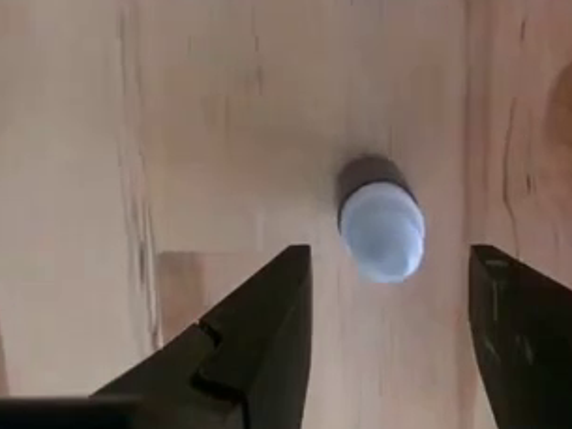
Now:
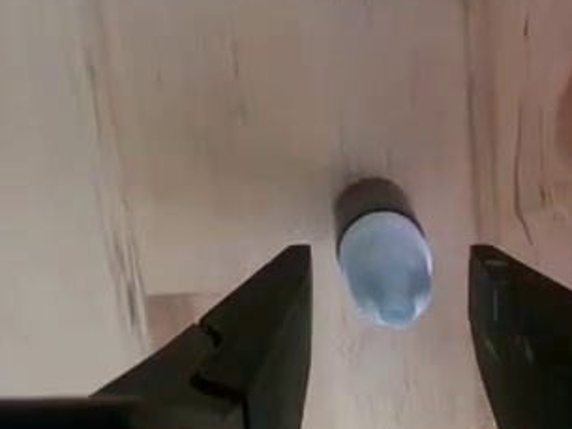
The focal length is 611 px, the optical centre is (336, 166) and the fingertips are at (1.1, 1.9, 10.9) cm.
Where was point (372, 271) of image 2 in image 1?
[370, 234]
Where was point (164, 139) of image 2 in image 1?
[184, 109]
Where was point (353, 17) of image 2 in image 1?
[366, 7]
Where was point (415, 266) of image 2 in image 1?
[409, 232]
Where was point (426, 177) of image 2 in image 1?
[423, 157]
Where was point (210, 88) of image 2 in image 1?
[231, 65]
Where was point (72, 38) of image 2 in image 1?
[106, 12]
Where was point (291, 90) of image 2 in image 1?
[305, 70]
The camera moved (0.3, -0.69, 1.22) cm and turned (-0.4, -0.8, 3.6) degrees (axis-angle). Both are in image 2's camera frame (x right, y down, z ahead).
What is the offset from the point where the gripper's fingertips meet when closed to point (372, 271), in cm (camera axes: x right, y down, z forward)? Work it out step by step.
Match in image 1: (370, 234)
Lens distortion: small
With the camera's turn undone = (370, 234) rotated by (0.4, 0.8, -3.6) degrees = (383, 227)
Shift in y = 227 - 271 = -44 px
Pixels from centre = 227 - 166 = 61 px
Depth = (focal length * move down - pixels from centre * move ahead) / shift = (611 * (-0.69) - 61 * 1.22) / (-44) = (-421.59 - 74.42) / (-44) = -496.01 / (-44) = 11.3 cm
Right of the camera = (x - centre x) * depth / focal length = (372 - 336) * 11.3 / 611 = 0.7 cm
Down from the camera = (y - centre y) * depth / focal length = (271 - 166) * 11.3 / 611 = 1.9 cm
Offset = (right, down, depth) - fingertips = (0.7, 1.9, 11.3) - (1.1, 1.9, 10.9) = (-0.4, 0.0, 0.4) cm
Would closing now pinch that exact spot? yes
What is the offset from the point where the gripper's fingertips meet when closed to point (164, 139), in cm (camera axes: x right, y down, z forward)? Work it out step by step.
Match in image 1: (184, 109)
Lens distortion: small
With the camera's turn undone = (184, 109) rotated by (0.4, 0.8, -3.6) degrees = (190, 114)
Shift in x = 190 - 164 = 26 px
Pixels from centre = 190 - 336 = -146 px
Depth = (focal length * move right - pixels from centre * move ahead) / shift = (611 * 0.3 - (-146) * 1.22) / 26 = (183.3 - (-178.12)) / 26 = 361.42 / 26 = 13.9 cm
Right of the camera = (x - centre x) * depth / focal length = (164 - 336) * 13.9 / 611 = -3.9 cm
Down from the camera = (y - centre y) * depth / focal length = (139 - 166) * 13.9 / 611 = -0.6 cm
Offset = (right, down, depth) - fingertips = (-3.9, -0.6, 13.9) - (1.1, 1.9, 10.9) = (-5.0, -2.5, 3.0) cm
Would closing now pinch that exact spot? no
